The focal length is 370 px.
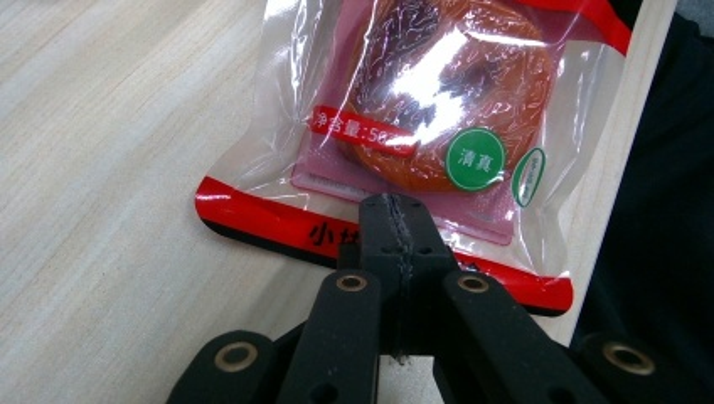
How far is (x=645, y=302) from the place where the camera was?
196 mm

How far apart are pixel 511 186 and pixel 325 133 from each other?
0.164 ft

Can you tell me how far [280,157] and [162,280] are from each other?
0.048 meters

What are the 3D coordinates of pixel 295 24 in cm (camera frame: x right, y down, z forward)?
(-1.9, -5.7, 11.6)

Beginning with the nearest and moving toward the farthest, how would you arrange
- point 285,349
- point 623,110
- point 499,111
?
1. point 285,349
2. point 499,111
3. point 623,110

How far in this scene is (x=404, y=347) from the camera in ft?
0.254

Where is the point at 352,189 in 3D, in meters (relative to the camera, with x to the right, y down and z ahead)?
(-0.001, -0.003, 0.096)

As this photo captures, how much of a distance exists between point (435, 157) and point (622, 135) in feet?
0.335

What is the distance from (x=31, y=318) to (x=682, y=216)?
0.309 metres

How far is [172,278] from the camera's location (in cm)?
10.2

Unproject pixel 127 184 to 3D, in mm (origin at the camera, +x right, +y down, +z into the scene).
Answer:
(-67, -5, 107)

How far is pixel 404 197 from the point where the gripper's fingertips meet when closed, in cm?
1.8

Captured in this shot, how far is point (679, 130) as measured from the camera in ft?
0.798

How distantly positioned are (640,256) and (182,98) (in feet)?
0.829

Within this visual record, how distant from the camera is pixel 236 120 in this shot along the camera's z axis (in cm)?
11.8

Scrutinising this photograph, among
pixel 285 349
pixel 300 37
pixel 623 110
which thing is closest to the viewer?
pixel 285 349

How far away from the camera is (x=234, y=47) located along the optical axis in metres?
0.124

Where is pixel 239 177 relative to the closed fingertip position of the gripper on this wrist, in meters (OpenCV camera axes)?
(-0.046, -0.014, 0.000)

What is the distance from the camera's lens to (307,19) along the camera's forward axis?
10.9cm

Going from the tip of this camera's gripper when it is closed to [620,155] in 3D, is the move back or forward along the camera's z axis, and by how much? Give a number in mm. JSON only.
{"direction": "forward", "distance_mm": 28}

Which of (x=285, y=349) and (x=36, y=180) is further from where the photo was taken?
(x=36, y=180)

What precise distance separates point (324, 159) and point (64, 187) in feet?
0.250

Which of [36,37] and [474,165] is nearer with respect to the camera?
[474,165]

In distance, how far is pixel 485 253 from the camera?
0.098 m

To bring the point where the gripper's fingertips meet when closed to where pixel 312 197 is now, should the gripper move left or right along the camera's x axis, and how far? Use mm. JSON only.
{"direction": "left", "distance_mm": 22}

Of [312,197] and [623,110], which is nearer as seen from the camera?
[312,197]

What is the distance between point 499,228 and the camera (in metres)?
0.098
